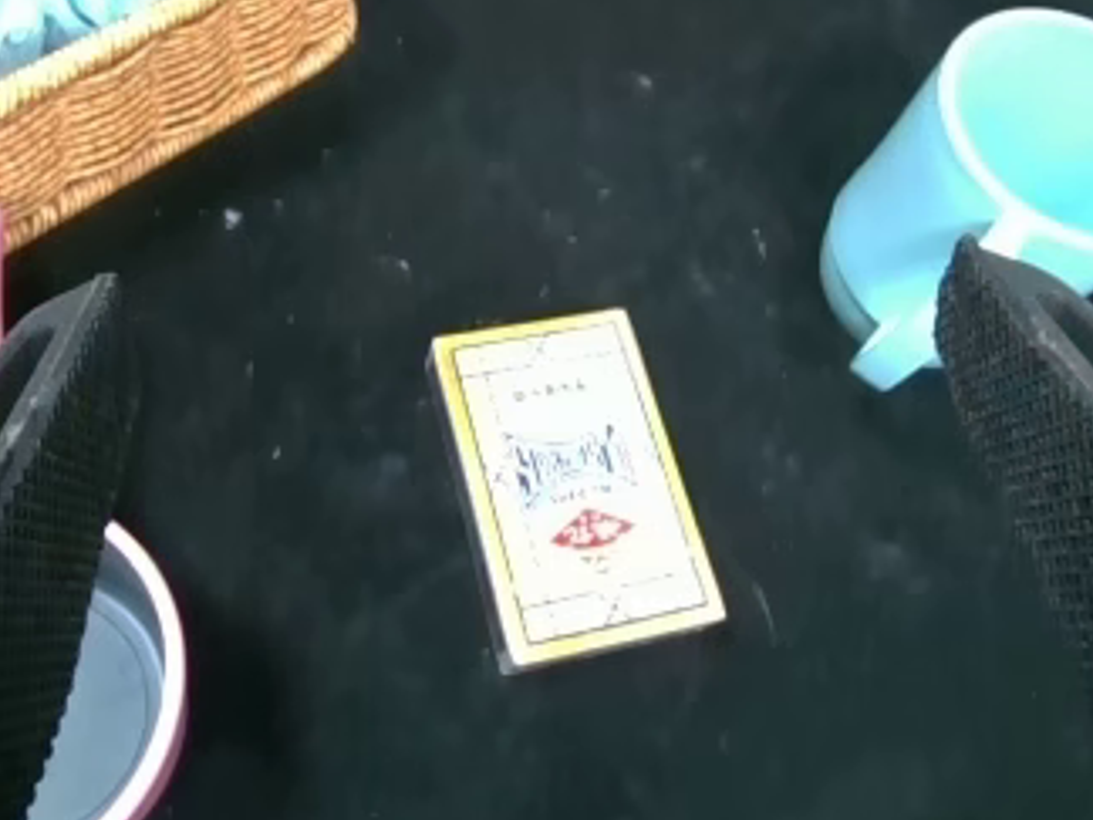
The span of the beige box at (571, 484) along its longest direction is 9.7 cm.
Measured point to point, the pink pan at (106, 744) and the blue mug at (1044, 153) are 32.1 cm apart.
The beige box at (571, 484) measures 6.3 cm across.
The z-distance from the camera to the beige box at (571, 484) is 30.9 cm.
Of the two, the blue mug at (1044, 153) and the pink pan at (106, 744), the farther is the blue mug.
